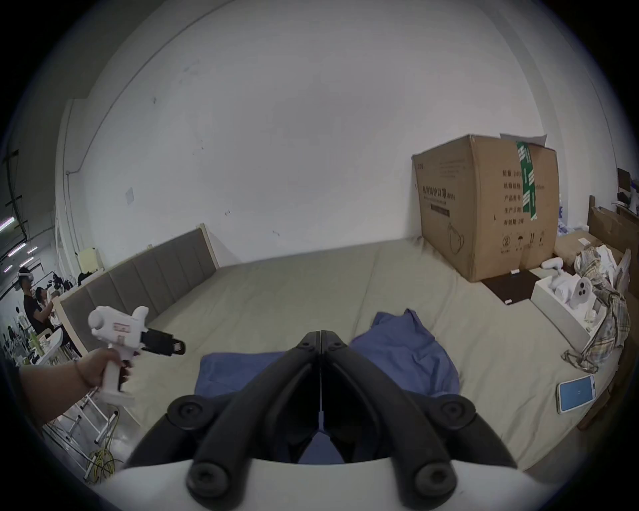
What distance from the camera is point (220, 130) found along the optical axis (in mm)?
1016

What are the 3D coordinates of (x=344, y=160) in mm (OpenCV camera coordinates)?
(147, -553, 1006)

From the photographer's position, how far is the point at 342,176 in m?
1.043

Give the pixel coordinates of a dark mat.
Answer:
(512, 283)

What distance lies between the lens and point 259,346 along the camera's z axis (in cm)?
49.1

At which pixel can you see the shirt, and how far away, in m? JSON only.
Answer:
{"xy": [408, 348], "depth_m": 0.365}

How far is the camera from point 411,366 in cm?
32.2

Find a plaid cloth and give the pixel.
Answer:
(607, 324)

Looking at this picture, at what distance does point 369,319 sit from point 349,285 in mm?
221

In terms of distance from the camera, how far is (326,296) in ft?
2.225

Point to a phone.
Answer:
(577, 391)

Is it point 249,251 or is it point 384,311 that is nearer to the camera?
point 384,311

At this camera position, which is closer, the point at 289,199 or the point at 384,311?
the point at 384,311

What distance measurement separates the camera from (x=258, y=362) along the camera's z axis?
42.9 centimetres

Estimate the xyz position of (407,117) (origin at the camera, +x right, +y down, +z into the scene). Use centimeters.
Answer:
(51.9, -81.6, 84.2)

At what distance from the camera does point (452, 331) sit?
14.69 inches

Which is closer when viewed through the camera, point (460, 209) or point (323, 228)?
point (460, 209)

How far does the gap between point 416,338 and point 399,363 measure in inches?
3.08

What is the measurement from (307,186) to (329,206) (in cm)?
18.1

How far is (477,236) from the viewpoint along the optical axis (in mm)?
473

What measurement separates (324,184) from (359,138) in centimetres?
34.3
